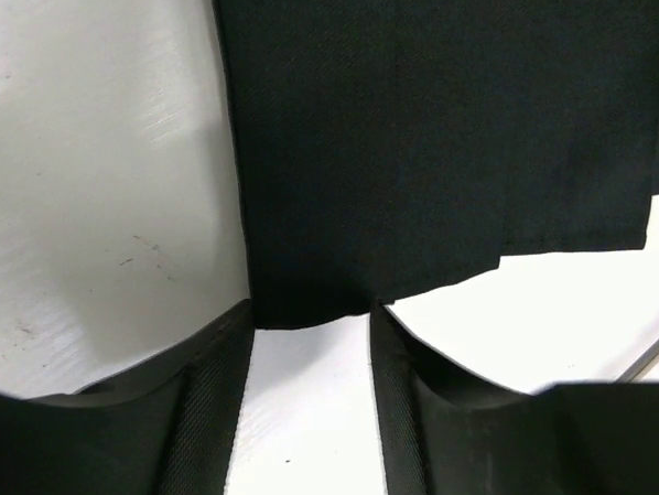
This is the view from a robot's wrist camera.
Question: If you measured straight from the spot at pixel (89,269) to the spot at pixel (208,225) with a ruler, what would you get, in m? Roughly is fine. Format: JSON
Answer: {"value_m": 0.04}

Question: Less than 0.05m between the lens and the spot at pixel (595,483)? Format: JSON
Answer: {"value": true}

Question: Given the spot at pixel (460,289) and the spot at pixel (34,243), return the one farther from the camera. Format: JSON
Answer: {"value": "spot at pixel (460,289)"}

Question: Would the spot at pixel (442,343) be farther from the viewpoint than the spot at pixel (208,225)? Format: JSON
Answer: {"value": true}

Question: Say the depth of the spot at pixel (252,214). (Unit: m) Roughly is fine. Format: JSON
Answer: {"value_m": 0.13}

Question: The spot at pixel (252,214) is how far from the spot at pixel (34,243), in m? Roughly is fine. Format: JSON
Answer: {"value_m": 0.06}

